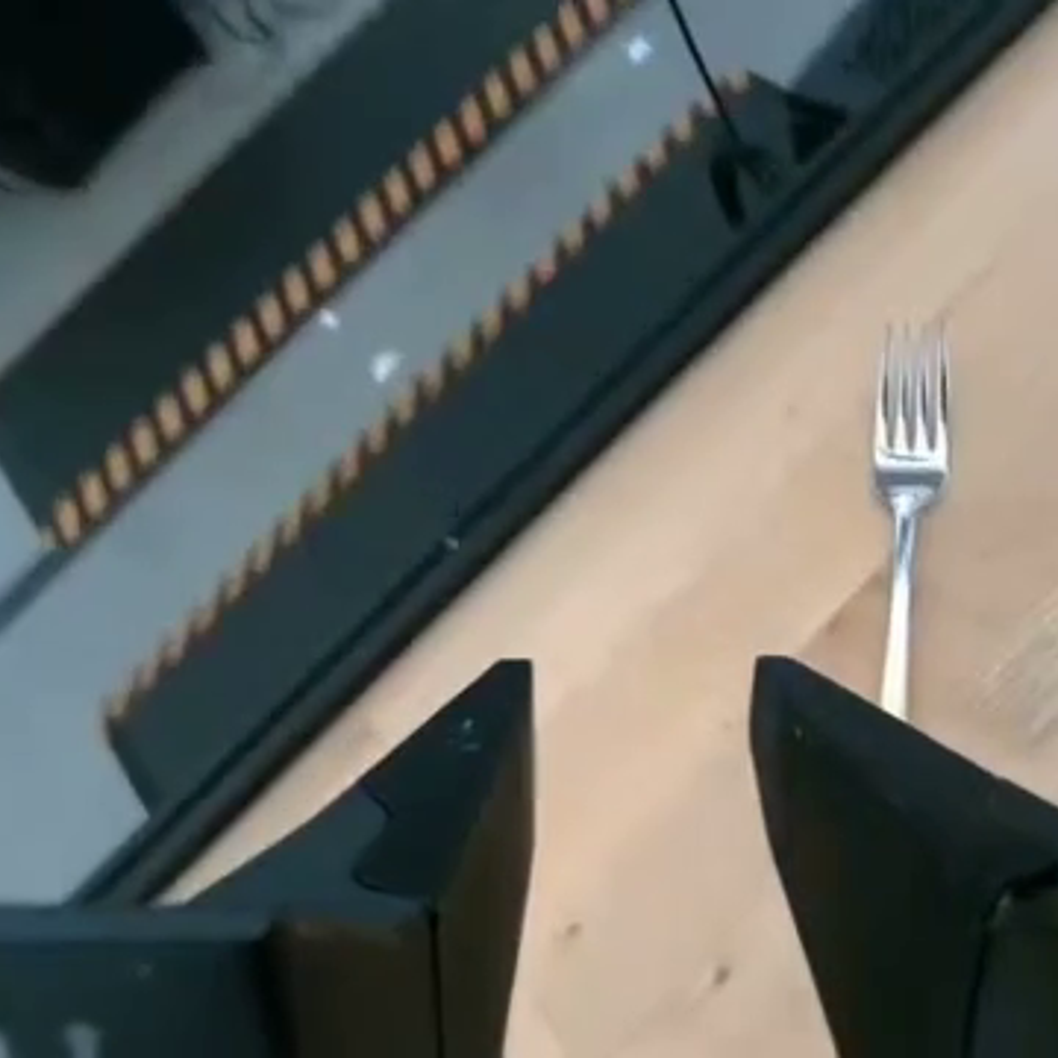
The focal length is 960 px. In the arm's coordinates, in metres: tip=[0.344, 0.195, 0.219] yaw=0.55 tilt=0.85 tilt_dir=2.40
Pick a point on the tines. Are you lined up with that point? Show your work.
Tines: pixel (909, 412)
Spot straight below the gripper: (803, 896)
Gap right in the image ≈ 0.057 m
Gap up in the image ≈ 0.163 m
Image right, in the arm's axes = (cos(yaw), sin(yaw)) = (cos(0.55), sin(0.55)) = (0.853, 0.523)
Image up, in the arm's axes = (-sin(yaw), cos(yaw)) = (-0.523, 0.853)
Move = gap right × image right + gap up × image up = 0.057 × (0.853, 0.523) + 0.163 × (-0.523, 0.853) = (-0.037, 0.169) m
Goal = tip + move = (0.344, 0.195) + (-0.037, 0.169) = (0.307, 0.364) m
Length of the move = √((-0.037)² + 0.169²) = 0.173 m
Lined up (within 0.02 m)? 0.173 ≥ 0.02, so no
